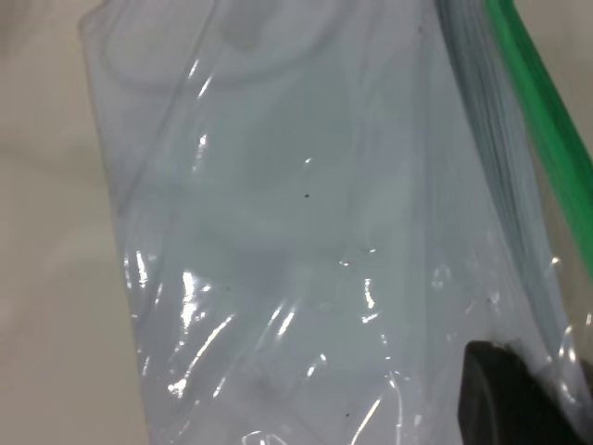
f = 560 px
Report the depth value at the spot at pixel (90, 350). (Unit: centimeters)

28.6

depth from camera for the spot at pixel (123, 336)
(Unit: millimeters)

279

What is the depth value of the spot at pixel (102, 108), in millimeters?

332

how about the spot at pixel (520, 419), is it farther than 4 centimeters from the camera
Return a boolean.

true

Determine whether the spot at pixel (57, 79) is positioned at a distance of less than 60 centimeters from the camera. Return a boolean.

true

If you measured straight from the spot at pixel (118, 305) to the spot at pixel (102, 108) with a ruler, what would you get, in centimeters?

12.0

